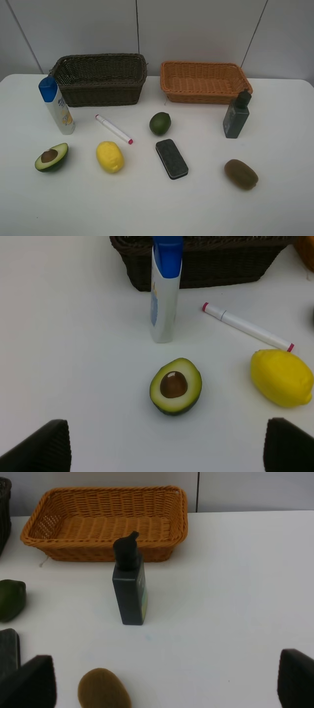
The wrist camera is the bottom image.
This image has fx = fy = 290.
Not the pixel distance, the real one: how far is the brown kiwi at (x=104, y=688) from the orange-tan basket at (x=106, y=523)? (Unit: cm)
41.2 cm

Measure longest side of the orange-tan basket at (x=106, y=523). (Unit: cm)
30.0 cm

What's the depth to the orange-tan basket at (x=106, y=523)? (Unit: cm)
66.6 cm

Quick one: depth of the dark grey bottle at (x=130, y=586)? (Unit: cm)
38.7 cm

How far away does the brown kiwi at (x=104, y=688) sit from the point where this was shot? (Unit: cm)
35.7 cm

